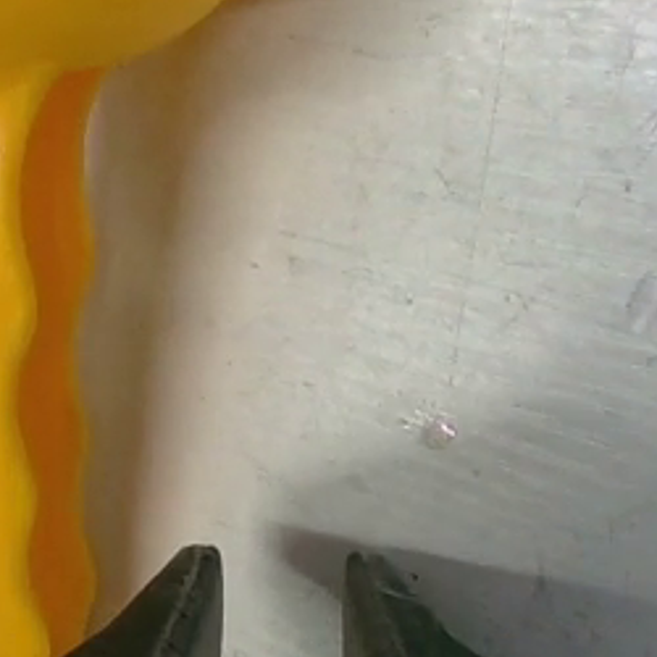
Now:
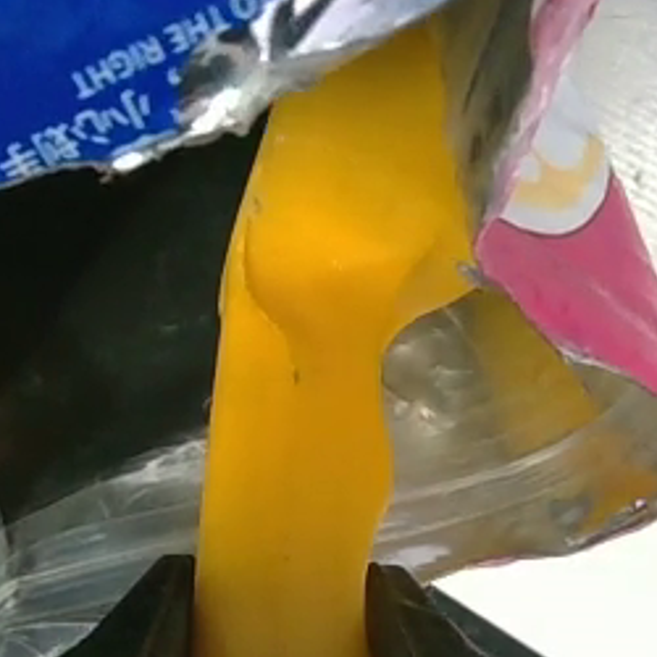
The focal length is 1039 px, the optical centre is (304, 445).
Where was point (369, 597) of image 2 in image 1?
on the gripper
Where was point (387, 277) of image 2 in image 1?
out of view
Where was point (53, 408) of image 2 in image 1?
out of view
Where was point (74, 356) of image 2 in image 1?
out of view
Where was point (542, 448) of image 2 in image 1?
out of view
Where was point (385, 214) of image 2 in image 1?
out of view
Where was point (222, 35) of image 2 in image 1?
out of view
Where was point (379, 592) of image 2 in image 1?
on the gripper
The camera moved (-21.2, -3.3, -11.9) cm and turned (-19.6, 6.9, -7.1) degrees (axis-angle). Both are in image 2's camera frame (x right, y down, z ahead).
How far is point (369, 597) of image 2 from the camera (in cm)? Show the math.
Match in image 1: it moves with the camera, so can't triangulate
Estimated depth ≈ 12.4 cm
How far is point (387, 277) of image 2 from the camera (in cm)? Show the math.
Match in image 1: out of view, so can't triangulate
Estimated depth ≈ 12.7 cm
